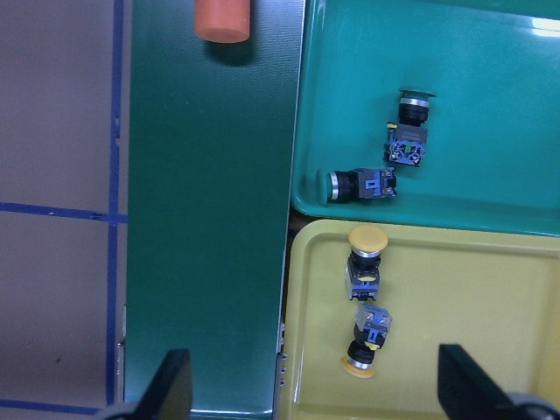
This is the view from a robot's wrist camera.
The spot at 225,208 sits 378 millimetres from the camera.
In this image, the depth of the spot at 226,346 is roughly 397 millimetres.
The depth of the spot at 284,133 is 369 millimetres.
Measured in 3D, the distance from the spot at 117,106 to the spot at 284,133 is 194 millimetres.
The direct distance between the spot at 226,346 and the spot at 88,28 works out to 355 millimetres.
